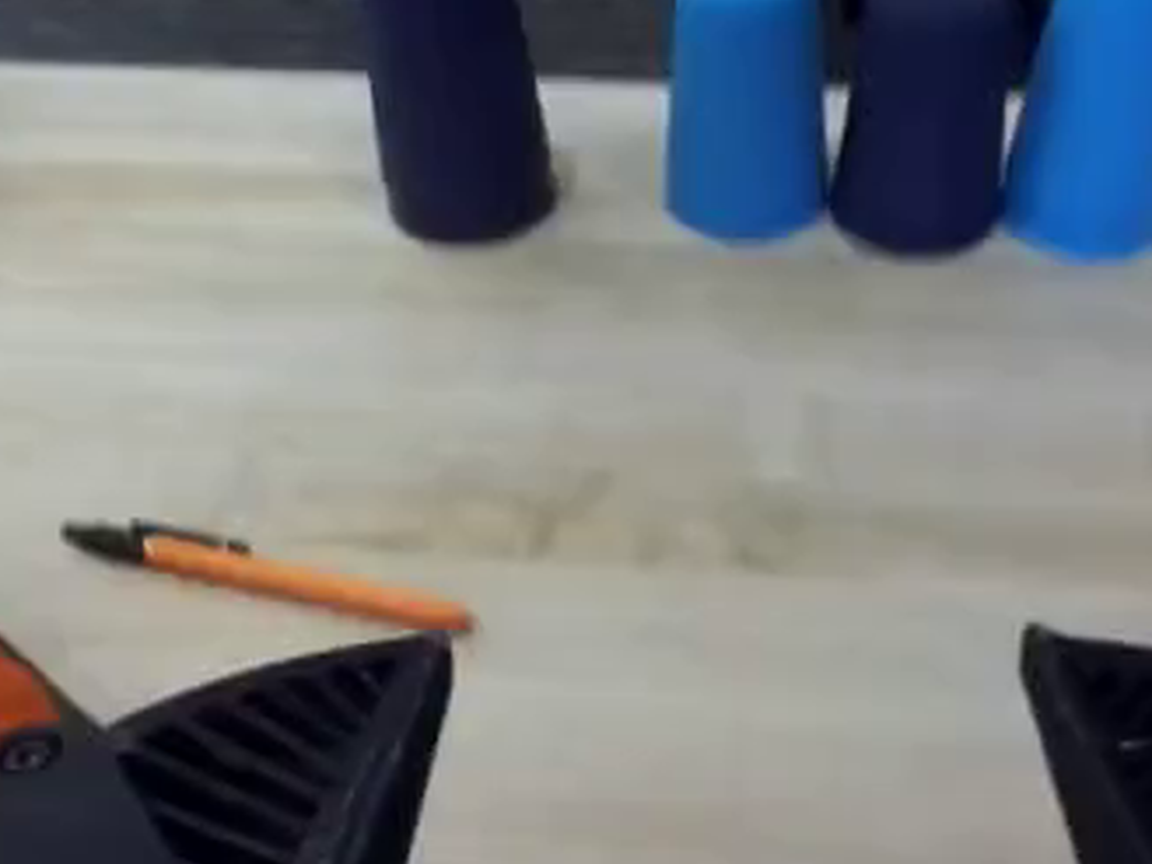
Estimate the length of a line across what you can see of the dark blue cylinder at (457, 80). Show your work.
Real size ≈ 6.3 cm
Edges: (373, 93), (528, 70)
Size in pixels = √((528 − 373)² + (93 − 70)²) = 157 px
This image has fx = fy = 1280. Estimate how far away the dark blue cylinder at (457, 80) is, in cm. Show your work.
Distance from the camera = focal length × real size ÷ size in pixels = 1280 × 6.3 ÷ 157 = 51.4 cm
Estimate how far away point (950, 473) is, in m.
0.461
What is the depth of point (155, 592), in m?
0.426
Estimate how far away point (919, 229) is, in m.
0.536
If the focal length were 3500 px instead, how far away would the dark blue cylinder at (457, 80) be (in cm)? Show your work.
Distance from the camera = focal length × real size ÷ size in pixels = 3500 × 6.3 ÷ 157 = 140.4 cm
